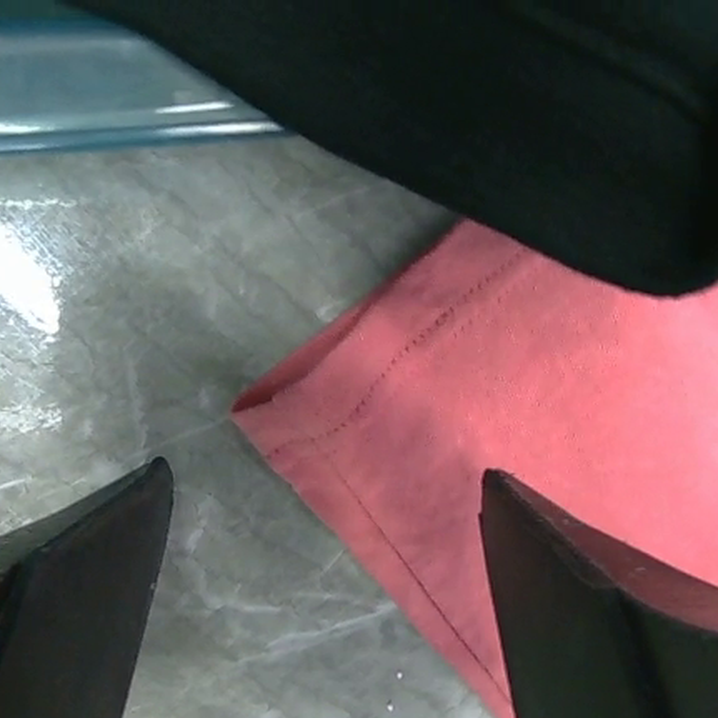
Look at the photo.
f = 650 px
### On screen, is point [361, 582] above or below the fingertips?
below

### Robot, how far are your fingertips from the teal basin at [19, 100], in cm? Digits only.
10.1

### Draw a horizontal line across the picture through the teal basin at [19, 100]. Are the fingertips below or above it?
below

